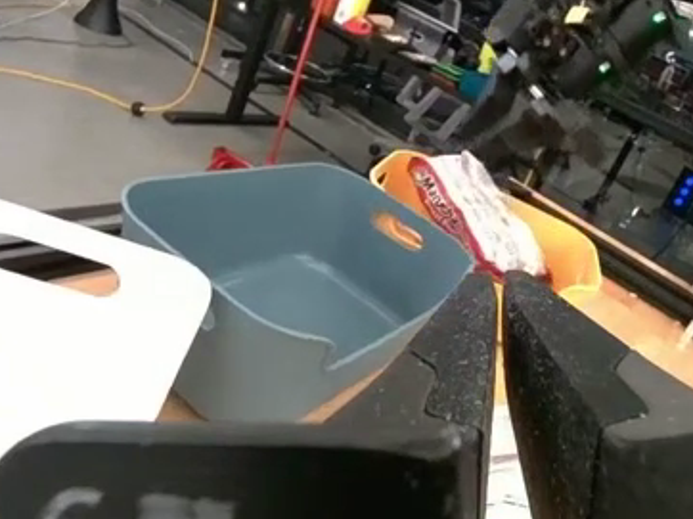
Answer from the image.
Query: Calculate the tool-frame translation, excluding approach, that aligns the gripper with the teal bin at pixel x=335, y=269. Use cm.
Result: left 9.4 cm, down 18.1 cm
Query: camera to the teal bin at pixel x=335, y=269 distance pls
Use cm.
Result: 50.6 cm
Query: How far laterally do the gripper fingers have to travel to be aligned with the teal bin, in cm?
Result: left 9.4 cm
